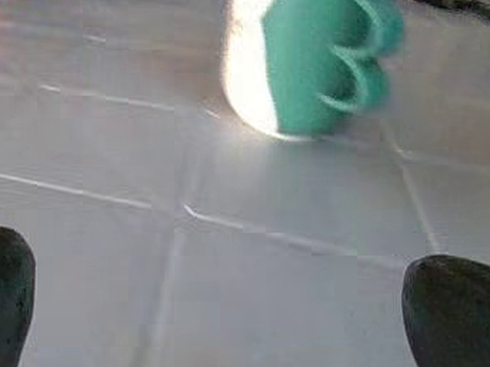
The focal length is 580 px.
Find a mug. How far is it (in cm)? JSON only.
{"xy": [315, 17], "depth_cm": 26.8}
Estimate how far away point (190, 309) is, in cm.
20.0
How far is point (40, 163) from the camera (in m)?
0.277
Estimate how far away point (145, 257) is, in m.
0.222
